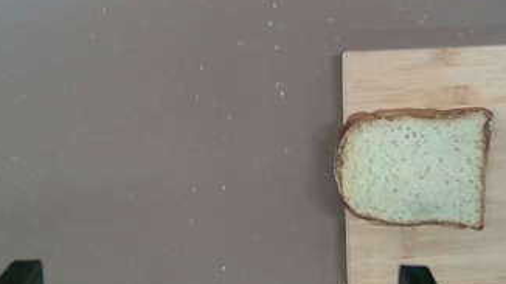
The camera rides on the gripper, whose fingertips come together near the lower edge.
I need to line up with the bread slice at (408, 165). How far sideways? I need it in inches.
right by 5.8

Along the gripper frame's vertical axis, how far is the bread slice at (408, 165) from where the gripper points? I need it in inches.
down by 3.3

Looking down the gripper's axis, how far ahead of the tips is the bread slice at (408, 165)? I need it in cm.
38.3

